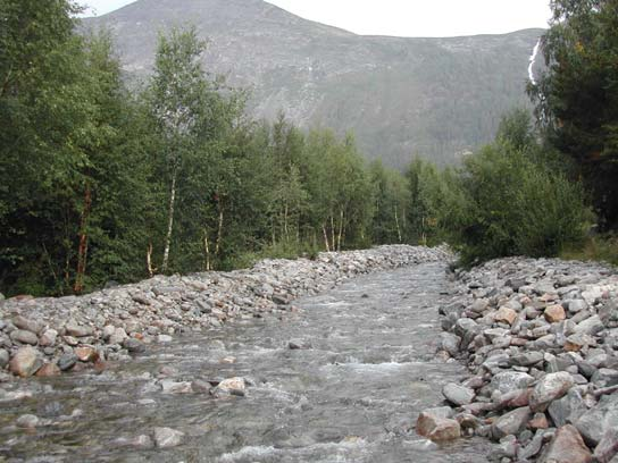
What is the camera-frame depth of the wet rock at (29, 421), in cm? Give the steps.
Edges: (16, 420), (40, 422)
Physical span across the view ≈ 29.3 cm
Span in pixels = √((40 - 16)² + (422 - 420)²) = 24 px
Focal length ≈ 520 px
Distance = focal length × physical span / span in pixels = 520 × 29.3 / 24 = 634.8 cm
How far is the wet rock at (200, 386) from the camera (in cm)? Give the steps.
Edges: (191, 382), (210, 390)
Physical span across the view ≈ 30.6 cm
Span in pixels = √((210 - 191)² + (390 - 382)²) = 21 px
Distance = focal length × physical span / span in pixels = 520 × 30.6 / 21 = 757.7 cm
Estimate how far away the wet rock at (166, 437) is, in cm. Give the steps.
Edges: (153, 437), (184, 437)
Physical span across the view ≈ 34.6 cm
Span in pixels = 184 - 153 = 31 px
Distance = focal length × physical span / span in pixels = 520 × 34.6 / 31 = 580.4 cm
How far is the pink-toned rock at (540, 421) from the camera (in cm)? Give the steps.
Edges: (528, 422), (549, 422)
Physical span across the view ≈ 20.8 cm
Span in pixels = 549 - 528 = 21 px
Distance = focal length × physical span / span in pixels = 520 × 20.8 / 21 = 515.0 cm
